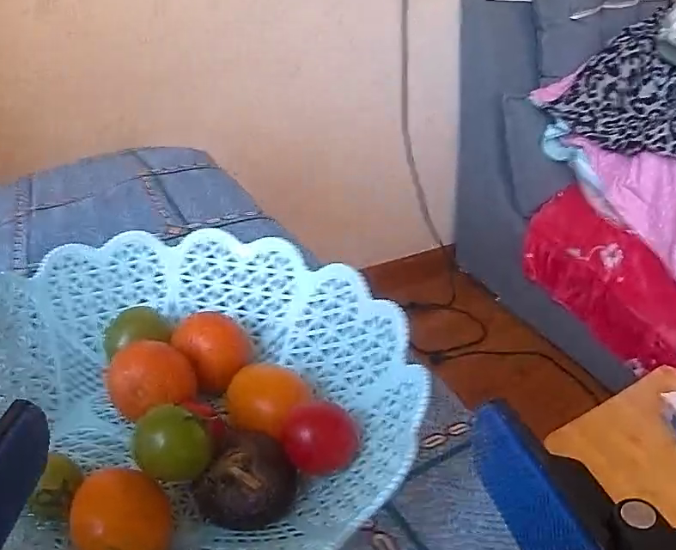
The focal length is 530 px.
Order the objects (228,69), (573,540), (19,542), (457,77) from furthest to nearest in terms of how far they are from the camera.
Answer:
(457,77) → (228,69) → (19,542) → (573,540)

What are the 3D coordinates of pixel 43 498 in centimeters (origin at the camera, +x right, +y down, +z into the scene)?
(-10.4, 8.4, 15.9)

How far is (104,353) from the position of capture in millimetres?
254

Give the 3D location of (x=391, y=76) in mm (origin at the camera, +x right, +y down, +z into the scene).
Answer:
(155, -531, 1352)

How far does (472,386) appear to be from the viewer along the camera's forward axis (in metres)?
1.29

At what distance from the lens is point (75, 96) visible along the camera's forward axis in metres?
1.01

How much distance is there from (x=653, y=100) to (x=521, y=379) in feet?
2.56

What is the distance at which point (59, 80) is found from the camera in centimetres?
98.0

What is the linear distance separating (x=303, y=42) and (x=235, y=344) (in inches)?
44.59

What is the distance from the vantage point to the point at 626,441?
28.26 inches

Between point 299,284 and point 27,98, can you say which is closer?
point 299,284

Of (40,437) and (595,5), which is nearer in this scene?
(40,437)

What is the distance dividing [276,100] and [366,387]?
1137 mm

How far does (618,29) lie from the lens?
4.108 ft

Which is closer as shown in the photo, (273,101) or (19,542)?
(19,542)

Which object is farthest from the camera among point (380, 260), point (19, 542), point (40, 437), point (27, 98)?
point (380, 260)

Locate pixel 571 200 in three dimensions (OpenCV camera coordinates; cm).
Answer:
(61.3, -18.5, 127.1)

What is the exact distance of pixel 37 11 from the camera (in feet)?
2.91

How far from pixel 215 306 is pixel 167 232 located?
0.454 feet

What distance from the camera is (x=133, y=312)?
242mm

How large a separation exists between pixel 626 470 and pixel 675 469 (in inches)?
3.69

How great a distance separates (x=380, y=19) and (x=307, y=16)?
20.9cm

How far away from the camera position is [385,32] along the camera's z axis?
1284 millimetres
